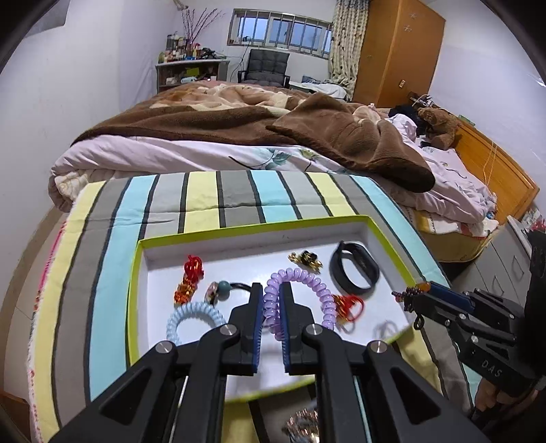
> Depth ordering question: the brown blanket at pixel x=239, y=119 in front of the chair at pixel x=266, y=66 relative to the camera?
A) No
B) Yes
B) Yes
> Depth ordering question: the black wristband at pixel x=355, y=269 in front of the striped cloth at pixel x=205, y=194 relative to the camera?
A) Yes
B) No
A) Yes
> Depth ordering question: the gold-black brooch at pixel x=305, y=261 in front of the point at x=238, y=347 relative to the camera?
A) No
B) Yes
A) No
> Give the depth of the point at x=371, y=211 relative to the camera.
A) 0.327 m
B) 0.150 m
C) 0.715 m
A) 0.327 m
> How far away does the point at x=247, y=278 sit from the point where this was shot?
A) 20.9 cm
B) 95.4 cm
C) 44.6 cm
A) 20.9 cm
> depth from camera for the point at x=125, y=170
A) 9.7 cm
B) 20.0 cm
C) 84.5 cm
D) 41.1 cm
D) 41.1 cm
